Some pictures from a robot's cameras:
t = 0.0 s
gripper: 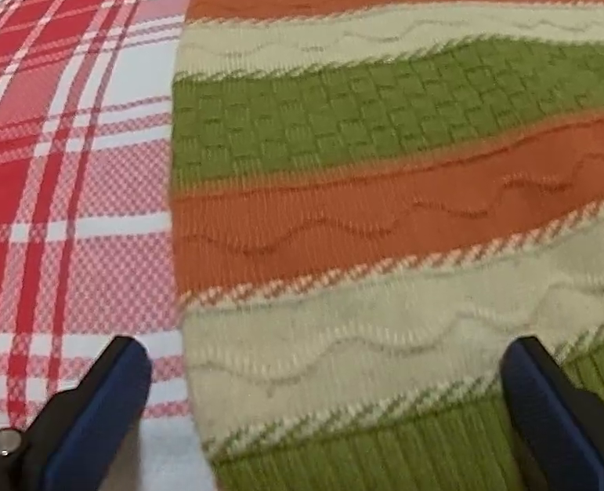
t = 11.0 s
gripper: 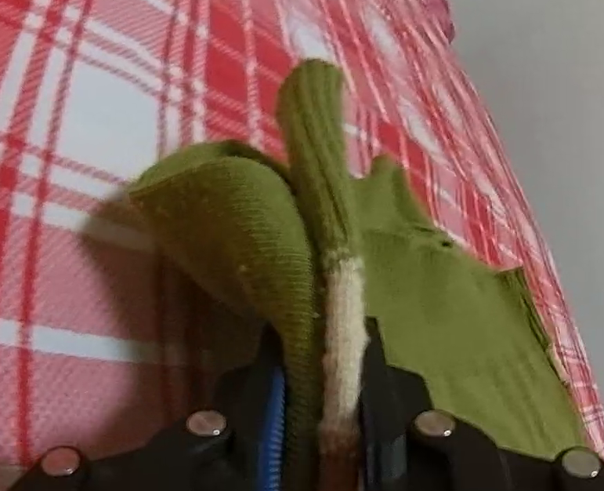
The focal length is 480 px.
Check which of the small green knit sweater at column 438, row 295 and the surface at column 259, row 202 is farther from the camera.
small green knit sweater at column 438, row 295
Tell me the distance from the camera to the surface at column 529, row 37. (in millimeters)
1679
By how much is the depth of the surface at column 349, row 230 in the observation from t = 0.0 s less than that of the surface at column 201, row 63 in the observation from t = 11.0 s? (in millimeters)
95
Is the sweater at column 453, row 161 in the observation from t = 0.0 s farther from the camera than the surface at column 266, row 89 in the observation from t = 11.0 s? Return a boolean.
false
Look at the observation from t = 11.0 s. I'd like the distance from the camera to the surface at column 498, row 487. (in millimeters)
64
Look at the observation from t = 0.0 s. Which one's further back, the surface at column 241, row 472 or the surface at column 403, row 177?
surface at column 403, row 177
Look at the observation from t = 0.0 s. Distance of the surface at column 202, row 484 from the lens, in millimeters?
103
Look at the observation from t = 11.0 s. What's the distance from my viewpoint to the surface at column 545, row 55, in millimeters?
1623
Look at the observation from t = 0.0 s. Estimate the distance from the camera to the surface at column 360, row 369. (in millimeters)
109
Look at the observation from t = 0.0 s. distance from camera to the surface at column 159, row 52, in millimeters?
189
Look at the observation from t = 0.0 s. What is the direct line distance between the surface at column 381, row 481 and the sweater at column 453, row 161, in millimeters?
93
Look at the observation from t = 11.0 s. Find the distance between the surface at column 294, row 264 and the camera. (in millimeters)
109
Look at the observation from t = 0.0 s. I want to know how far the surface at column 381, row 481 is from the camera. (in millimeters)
96
